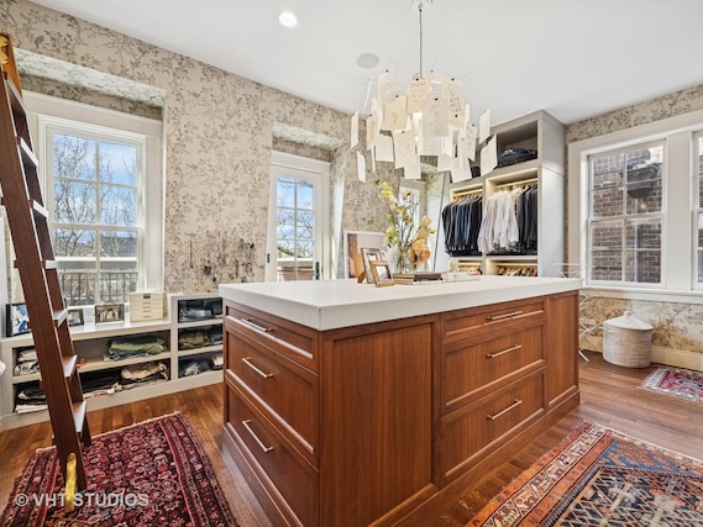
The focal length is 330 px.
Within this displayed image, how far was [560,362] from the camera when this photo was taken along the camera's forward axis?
79.8 inches

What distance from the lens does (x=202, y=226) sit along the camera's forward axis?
121 inches

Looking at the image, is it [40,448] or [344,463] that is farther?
[40,448]

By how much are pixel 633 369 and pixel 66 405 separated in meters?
4.15

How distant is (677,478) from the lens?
146 centimetres

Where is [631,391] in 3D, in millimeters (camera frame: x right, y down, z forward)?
(2215, 1013, 2467)

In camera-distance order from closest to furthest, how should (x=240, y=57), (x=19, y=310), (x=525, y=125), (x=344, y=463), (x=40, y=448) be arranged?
(x=344, y=463)
(x=40, y=448)
(x=19, y=310)
(x=240, y=57)
(x=525, y=125)

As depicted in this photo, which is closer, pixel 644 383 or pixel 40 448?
pixel 40 448

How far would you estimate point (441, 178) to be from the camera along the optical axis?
4948 millimetres

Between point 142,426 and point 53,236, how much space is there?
1.79 meters

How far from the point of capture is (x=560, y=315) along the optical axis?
1988 mm

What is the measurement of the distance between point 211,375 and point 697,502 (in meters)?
3.08

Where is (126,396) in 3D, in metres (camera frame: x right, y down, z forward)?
(-1.65, 0.99, 2.52)

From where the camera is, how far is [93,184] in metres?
2.95

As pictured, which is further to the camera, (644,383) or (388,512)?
(644,383)

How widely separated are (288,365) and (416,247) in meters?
1.00

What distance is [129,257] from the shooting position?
3.09m

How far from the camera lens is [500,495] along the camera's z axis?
139 cm

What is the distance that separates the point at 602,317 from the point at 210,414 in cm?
409

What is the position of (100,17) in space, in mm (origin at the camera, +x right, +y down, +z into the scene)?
(-1792, -1766, 2459)

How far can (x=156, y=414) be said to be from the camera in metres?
2.31

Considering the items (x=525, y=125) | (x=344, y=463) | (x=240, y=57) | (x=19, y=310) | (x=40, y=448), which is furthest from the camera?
(x=525, y=125)

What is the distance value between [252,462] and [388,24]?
2.85 meters
